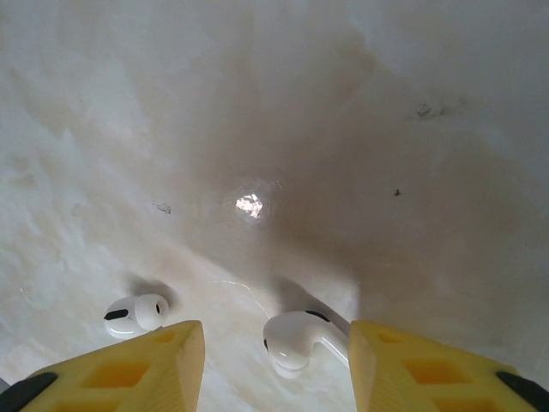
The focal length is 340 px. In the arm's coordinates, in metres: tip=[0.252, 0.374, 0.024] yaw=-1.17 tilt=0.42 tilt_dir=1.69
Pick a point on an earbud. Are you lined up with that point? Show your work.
Earbud: at (292, 332)
Where the gripper would land: (280, 331)
Gap right in the picture ≈ 0.003 m
Gap up in the picture ≈ 0.000 m
Picture right, in the arm's axes = (cos(yaw), sin(yaw)) = (cos(-1.17), sin(-1.17)) = (0.390, -0.921)
Picture up, in the arm's axes = (-sin(yaw), cos(yaw)) = (0.921, 0.390)
Move = gap right · picture right + gap up · picture up = 0.003 · (0.390, -0.921) + 0.000 · (0.921, 0.390) = (0.001, -0.003) m
Goal = tip + move = (0.252, 0.374) + (0.001, -0.003) = (0.253, 0.371) m
Length of the move = √(0.001² + (-0.003)²) = 0.003 m
Lined up (within 0.02 m)? 0.003 < 0.02, so yes
